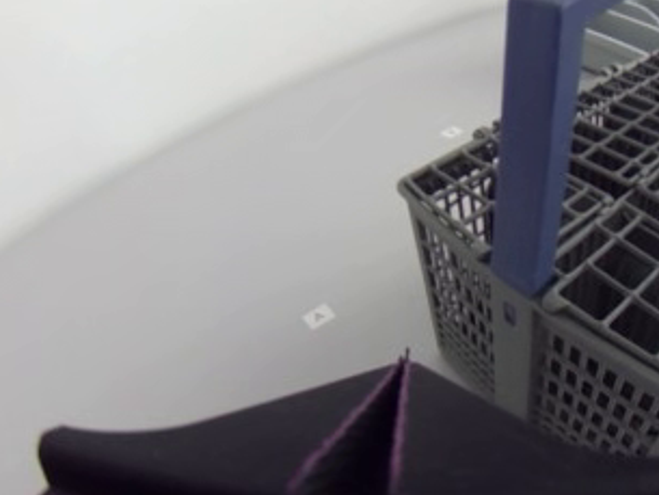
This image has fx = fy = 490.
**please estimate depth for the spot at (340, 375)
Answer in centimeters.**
Looks like 28.1 centimeters.

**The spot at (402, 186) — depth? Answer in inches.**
Estimated at 8.0 inches.

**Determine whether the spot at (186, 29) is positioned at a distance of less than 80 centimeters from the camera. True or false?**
True.

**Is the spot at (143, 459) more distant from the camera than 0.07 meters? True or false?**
False.

